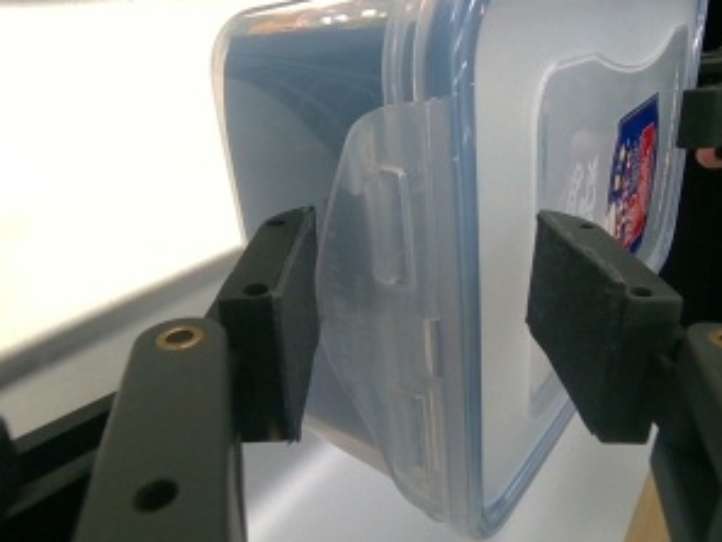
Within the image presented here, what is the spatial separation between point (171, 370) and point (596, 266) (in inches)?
2.60

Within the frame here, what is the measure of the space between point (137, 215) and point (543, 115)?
36.8 centimetres

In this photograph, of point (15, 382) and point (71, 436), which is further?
point (15, 382)

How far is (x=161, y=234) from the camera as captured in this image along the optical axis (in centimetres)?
41.6

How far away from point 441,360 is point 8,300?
1.072ft

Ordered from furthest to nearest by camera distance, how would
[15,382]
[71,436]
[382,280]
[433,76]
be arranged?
[15,382] → [382,280] → [433,76] → [71,436]

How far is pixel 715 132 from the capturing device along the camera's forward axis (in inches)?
7.69

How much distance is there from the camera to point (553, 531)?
375 mm

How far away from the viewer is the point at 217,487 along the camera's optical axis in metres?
0.053

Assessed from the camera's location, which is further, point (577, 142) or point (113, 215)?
point (113, 215)

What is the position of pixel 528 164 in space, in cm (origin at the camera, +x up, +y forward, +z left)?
(2.7, 13.2, -4.3)

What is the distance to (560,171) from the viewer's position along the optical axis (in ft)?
0.509

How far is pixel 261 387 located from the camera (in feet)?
0.272

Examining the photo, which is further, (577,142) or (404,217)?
(577,142)

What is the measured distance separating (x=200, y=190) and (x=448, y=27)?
1.334 feet

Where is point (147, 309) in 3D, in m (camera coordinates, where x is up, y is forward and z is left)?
(-0.026, 0.361, 0.142)

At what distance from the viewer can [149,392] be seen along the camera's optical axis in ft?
0.212

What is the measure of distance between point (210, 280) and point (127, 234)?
0.075 metres

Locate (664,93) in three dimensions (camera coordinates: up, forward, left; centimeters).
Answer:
(7.3, 20.7, -12.4)

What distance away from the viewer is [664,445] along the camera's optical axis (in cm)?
7.4

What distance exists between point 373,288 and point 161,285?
0.295 metres

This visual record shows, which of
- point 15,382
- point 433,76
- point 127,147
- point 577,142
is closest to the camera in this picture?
point 433,76

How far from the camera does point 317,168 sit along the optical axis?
130mm
